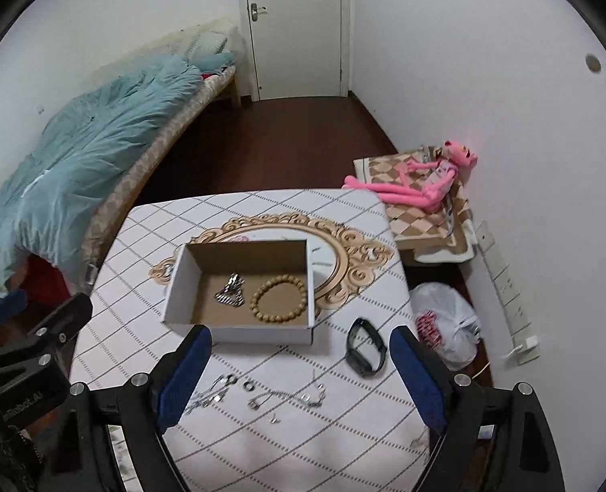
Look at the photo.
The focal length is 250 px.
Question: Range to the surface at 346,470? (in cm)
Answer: about 19.6 centimetres

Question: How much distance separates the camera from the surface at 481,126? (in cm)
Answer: about 55.3 centimetres

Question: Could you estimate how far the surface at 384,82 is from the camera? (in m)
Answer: about 1.261 metres

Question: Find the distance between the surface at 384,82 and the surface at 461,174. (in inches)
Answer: about 37.5 inches

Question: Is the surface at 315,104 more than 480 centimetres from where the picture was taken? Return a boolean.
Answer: false

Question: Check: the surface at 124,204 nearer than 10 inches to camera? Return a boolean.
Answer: false

